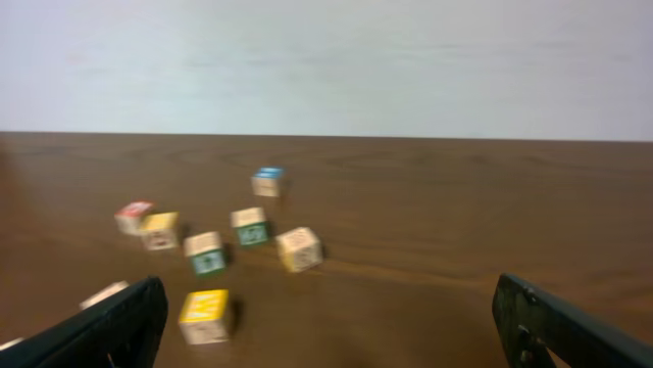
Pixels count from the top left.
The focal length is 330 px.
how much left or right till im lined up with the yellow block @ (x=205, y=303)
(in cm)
left: 9.9 centimetres
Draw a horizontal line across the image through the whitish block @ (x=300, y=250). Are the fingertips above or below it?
below
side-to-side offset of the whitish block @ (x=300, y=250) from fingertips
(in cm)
left: 2.4 centimetres
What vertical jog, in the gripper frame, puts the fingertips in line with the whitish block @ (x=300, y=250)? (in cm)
down: 12.4 centimetres
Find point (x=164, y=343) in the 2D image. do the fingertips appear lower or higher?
higher
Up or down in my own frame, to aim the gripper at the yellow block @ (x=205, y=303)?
down
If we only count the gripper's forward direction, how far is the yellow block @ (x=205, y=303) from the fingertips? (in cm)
13.6 centimetres
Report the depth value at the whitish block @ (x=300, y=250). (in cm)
32.4 centimetres
